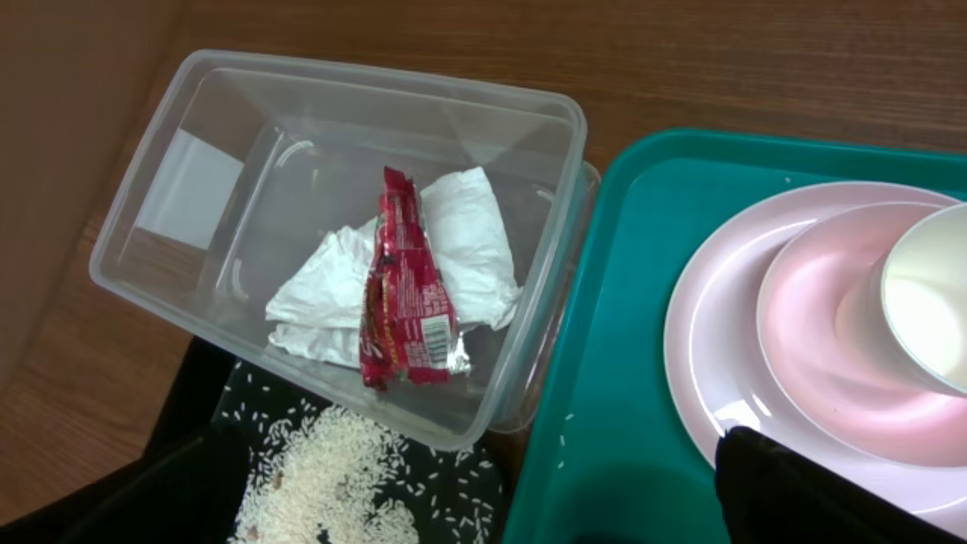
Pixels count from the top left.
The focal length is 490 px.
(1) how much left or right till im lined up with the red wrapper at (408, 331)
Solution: Left by 2in.
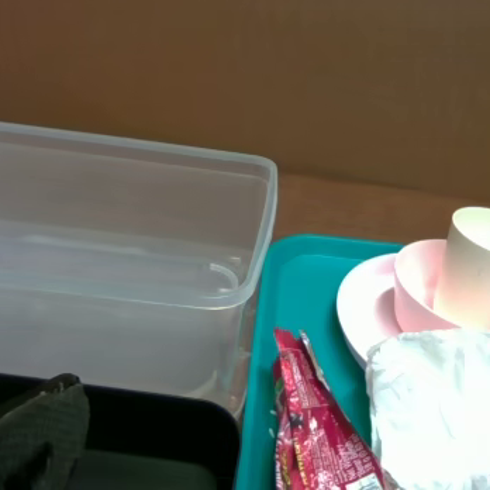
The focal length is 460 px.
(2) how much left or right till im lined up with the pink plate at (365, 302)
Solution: Right by 2in.
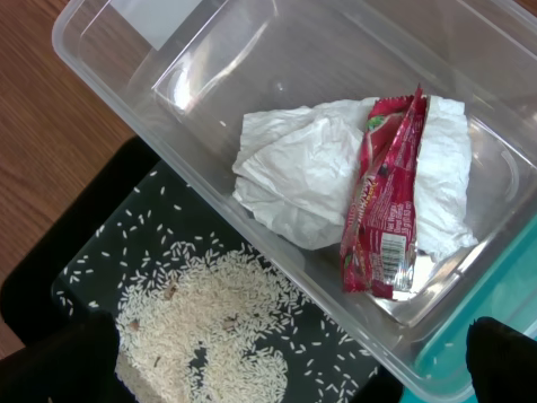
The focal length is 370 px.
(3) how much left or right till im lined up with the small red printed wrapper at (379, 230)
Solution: Right by 2in.
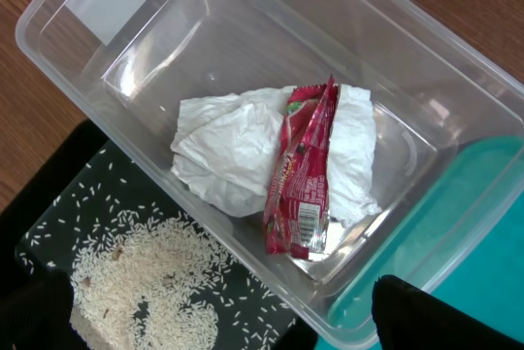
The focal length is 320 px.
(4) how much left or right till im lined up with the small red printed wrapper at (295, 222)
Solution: Right by 2in.
